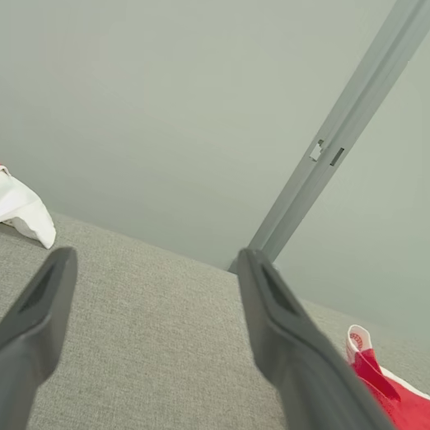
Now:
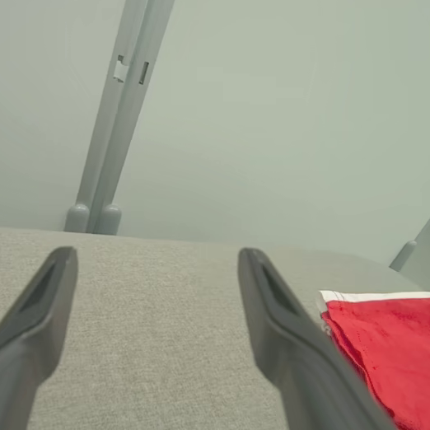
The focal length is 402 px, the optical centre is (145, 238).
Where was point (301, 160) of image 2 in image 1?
out of view
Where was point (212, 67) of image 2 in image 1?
[403, 162]
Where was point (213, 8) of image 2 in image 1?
[418, 112]
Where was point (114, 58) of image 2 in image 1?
[315, 141]
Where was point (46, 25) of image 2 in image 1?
[265, 107]
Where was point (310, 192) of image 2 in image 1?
out of view
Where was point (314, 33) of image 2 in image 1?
out of view
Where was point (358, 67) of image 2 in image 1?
out of view
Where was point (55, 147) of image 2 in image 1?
[240, 205]
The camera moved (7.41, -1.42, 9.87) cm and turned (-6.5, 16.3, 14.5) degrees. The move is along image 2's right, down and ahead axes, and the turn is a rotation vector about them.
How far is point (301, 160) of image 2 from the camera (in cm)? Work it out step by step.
Match in image 1: out of view, so can't triangulate
Estimated depth: about 81.0 cm
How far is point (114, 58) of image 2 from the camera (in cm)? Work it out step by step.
Match in image 1: (315, 141)
Lens distortion: small
With the camera's turn undone = (315, 141) rotated by (6.5, -16.3, -14.5) degrees = (163, 75)
Parallax in x = 163 - 114 = 49 px
Pixels from centre = 163 - 145 = 18 px
Depth = (focal length * move right - pixels from centre * move ahead) / parallax = (402 * 7.41 - 18 * 9.87) / 49 = (2978.82 - 177.66) / 49 = 2801.16 / 49 = 57.2 cm
